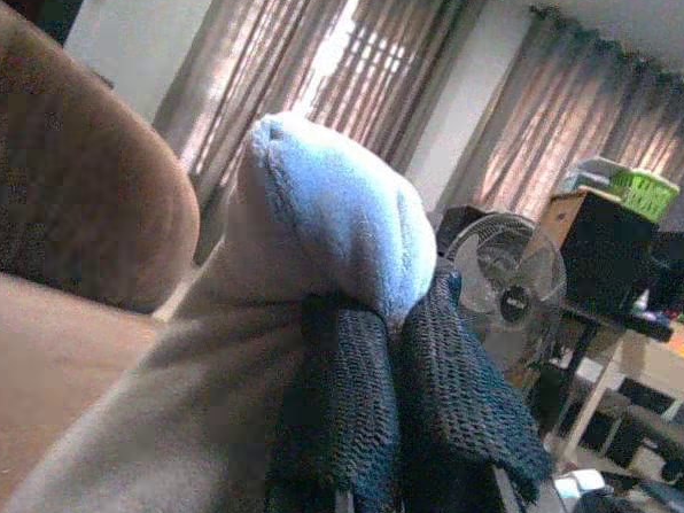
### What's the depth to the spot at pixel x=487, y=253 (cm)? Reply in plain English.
The spot at pixel x=487, y=253 appears at a camera distance of 119.2 cm.

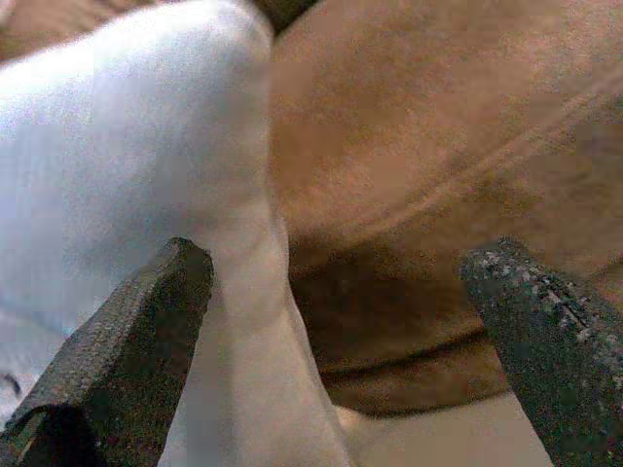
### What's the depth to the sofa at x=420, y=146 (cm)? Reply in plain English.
The sofa at x=420, y=146 appears at a camera distance of 21.2 cm.

